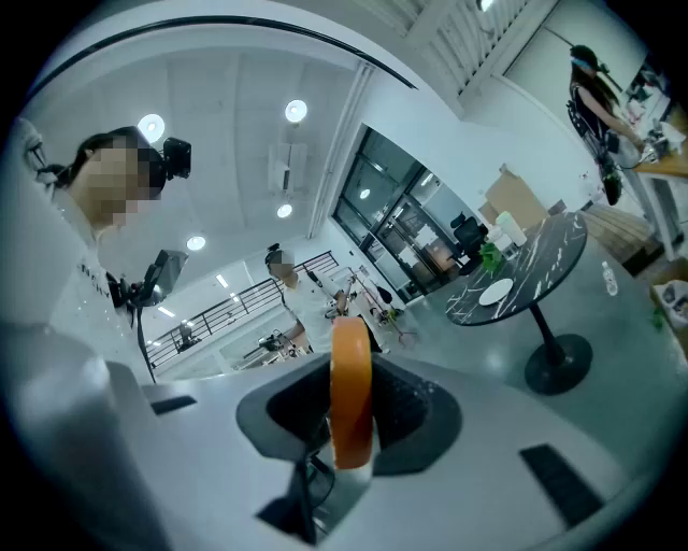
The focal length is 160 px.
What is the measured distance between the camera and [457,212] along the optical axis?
123.31 inches

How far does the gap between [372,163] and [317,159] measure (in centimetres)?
166.9

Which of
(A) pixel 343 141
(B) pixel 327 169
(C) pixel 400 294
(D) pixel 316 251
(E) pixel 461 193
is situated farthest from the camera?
(D) pixel 316 251

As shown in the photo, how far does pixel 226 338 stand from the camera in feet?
13.24

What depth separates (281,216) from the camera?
5.07 m

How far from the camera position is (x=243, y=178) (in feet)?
11.41

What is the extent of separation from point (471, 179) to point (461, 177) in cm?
19.1

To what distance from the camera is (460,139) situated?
6.951ft

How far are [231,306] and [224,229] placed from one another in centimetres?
236.4

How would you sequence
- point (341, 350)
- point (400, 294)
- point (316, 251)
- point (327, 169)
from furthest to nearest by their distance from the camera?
point (316, 251) → point (400, 294) → point (327, 169) → point (341, 350)

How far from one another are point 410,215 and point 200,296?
6.82 m

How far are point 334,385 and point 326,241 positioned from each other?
6.58m

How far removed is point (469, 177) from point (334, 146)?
3.38 m

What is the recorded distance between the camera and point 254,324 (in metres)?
4.47

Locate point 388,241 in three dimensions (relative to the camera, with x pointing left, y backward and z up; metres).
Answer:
(-1.234, -4.894, 1.014)

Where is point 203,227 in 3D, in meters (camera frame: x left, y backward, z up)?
(4.044, -3.603, 1.314)

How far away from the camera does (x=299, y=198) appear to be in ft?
16.74

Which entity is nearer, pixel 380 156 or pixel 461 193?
pixel 461 193

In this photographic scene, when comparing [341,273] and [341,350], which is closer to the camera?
[341,350]

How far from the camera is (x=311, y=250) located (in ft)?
20.60

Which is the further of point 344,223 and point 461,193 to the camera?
point 344,223

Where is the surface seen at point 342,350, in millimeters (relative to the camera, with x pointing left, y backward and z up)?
(3, -87, -42)

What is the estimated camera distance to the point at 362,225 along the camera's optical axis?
17.417ft
